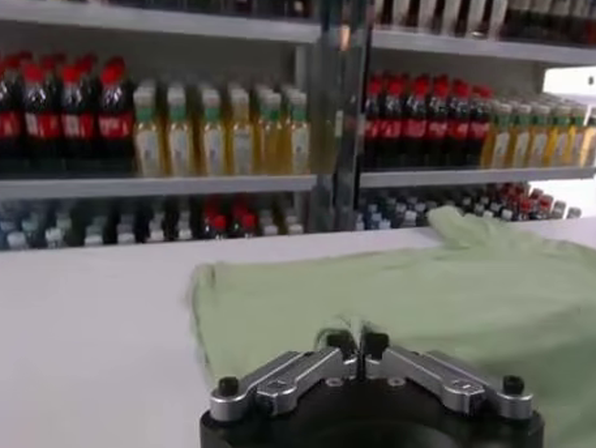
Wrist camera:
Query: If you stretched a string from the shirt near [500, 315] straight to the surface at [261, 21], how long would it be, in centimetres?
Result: 83.0
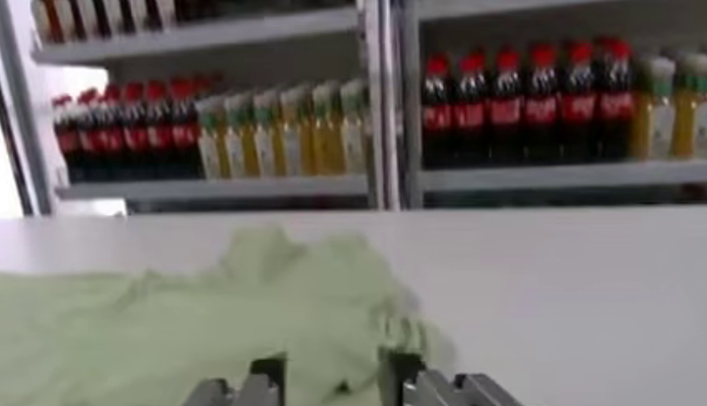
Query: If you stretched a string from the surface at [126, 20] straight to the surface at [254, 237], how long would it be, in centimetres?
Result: 102.3
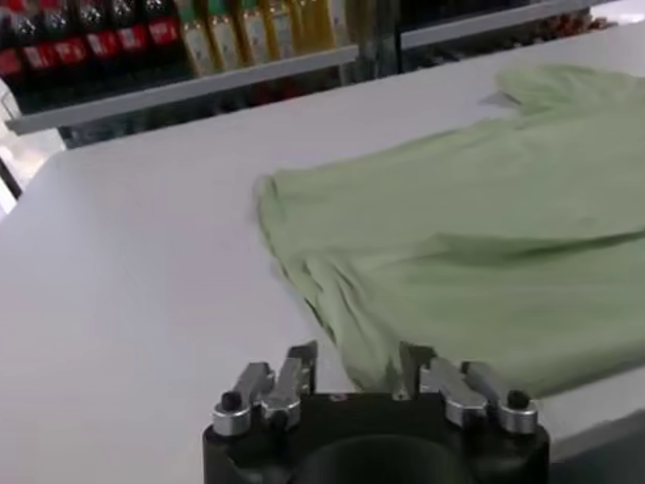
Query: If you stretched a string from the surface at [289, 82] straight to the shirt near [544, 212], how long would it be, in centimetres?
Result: 111.9
